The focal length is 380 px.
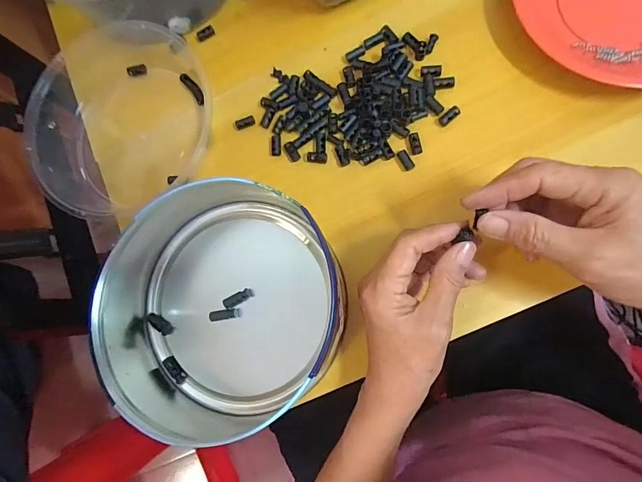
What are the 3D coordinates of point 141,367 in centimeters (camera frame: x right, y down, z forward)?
(-15.9, 11.2, 33.3)

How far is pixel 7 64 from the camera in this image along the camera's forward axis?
0.47 m

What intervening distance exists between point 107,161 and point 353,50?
0.27m

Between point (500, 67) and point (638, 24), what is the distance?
117 mm

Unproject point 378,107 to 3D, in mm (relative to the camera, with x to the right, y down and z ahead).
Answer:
(52, -121, 339)

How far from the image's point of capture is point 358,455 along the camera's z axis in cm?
26.6

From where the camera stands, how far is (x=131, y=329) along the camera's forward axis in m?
0.35

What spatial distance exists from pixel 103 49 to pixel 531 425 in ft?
1.81

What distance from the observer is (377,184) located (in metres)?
0.34

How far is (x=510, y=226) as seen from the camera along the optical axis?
23.4 centimetres

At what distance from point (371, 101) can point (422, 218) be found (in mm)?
116

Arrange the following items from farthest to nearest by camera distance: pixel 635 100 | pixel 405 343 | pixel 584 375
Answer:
pixel 584 375 → pixel 635 100 → pixel 405 343

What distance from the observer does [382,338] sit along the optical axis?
260mm

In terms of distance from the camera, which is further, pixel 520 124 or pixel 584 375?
pixel 584 375

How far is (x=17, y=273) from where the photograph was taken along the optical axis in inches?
22.10

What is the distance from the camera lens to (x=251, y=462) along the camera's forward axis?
2.691ft

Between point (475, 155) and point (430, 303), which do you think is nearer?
point (430, 303)

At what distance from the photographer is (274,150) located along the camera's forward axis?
1.160 ft

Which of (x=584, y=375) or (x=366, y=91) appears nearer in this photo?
(x=366, y=91)

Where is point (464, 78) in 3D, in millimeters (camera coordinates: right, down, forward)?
(127, -144, 333)

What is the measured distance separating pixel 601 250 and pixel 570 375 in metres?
0.24

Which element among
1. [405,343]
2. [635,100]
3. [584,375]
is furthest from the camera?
[584,375]

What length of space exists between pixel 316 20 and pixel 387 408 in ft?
1.18
